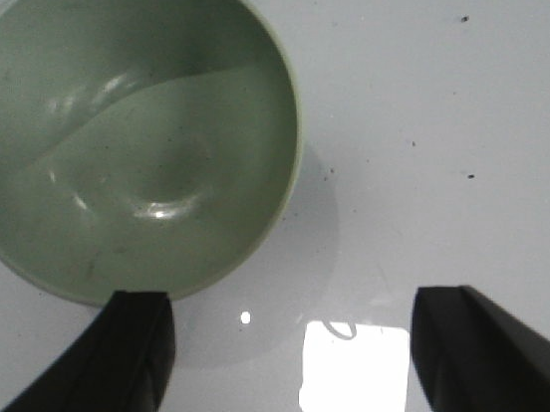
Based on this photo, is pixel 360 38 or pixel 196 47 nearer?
pixel 196 47

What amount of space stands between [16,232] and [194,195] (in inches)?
3.22

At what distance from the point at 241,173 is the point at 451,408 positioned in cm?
17.2

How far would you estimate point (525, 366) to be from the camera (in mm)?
80

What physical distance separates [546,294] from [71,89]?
0.864 ft

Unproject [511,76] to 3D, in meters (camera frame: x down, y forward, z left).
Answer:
(-0.069, 0.258, -0.125)

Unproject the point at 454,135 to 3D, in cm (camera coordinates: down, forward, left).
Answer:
(-3.7, 25.6, -9.4)

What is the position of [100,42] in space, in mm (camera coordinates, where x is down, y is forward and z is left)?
(-80, 239, 85)

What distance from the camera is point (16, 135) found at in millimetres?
226

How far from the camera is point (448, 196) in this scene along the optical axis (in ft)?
0.834

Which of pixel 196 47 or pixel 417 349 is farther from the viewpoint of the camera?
pixel 196 47

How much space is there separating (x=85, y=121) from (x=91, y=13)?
5.6 centimetres

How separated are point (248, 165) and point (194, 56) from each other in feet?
0.197

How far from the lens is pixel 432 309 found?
98 millimetres

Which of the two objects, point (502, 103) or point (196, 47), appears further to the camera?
point (502, 103)

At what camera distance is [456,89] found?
0.844 feet

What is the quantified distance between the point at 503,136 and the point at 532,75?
0.122 feet

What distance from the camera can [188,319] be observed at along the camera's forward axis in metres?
0.249

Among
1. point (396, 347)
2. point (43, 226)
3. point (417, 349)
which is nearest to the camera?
point (417, 349)

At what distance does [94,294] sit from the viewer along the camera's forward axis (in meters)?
0.195

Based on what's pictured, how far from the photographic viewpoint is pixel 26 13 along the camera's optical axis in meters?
0.207

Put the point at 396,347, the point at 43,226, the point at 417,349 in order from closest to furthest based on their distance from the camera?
the point at 417,349 < the point at 43,226 < the point at 396,347

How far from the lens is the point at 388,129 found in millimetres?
255
